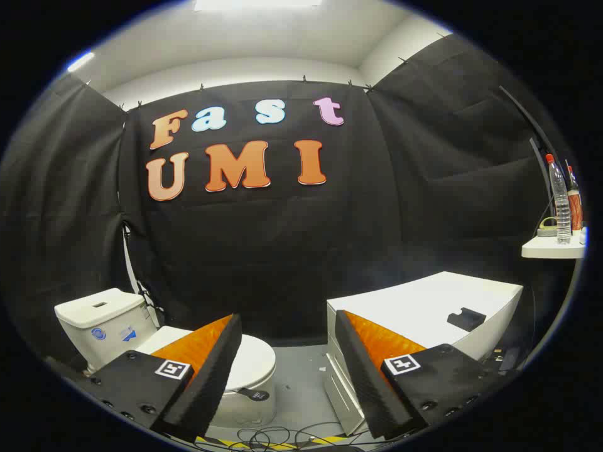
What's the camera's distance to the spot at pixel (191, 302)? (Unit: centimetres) 120.5
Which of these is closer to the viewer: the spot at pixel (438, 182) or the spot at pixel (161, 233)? spot at pixel (438, 182)
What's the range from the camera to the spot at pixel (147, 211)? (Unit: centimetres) 114.1
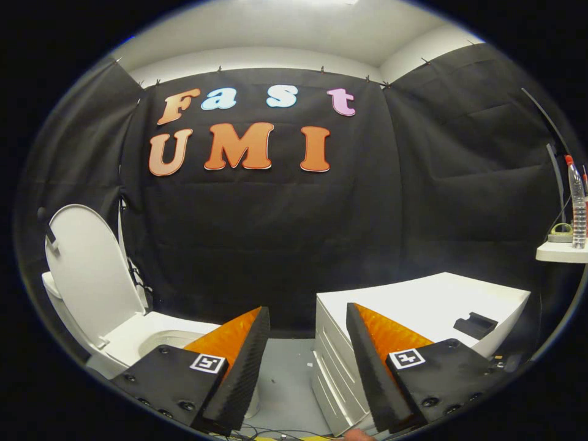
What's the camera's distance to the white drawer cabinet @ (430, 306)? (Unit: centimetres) 36.8
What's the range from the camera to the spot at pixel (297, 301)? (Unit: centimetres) 112.4
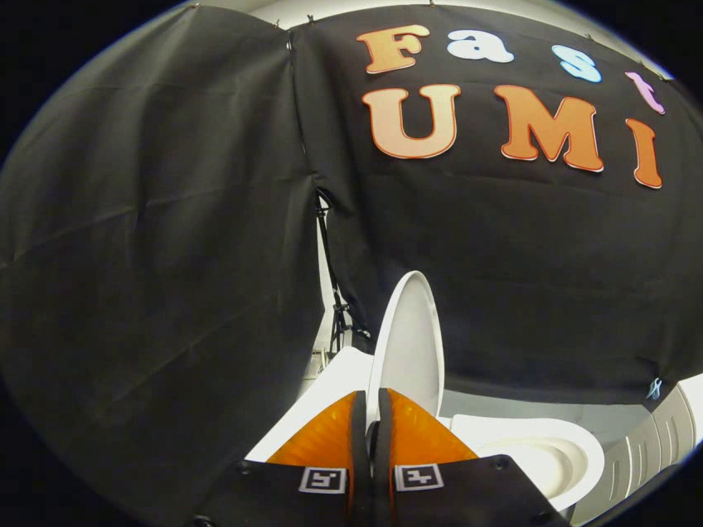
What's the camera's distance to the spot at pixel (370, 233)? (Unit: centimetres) 122.0
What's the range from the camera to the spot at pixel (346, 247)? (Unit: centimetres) 129.8
